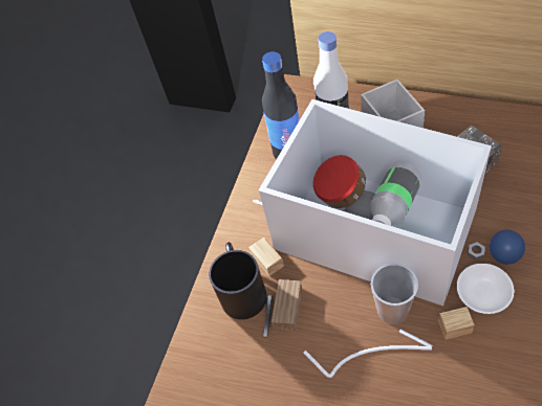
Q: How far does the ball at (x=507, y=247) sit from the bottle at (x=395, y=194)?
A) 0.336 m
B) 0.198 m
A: B)
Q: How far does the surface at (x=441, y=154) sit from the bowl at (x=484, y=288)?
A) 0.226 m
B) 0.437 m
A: A)
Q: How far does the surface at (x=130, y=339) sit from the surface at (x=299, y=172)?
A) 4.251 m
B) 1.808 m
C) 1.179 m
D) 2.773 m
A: C)
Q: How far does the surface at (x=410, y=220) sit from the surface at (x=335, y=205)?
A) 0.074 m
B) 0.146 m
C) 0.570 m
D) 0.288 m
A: B)
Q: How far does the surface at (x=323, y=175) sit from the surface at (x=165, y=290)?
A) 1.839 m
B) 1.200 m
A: B)
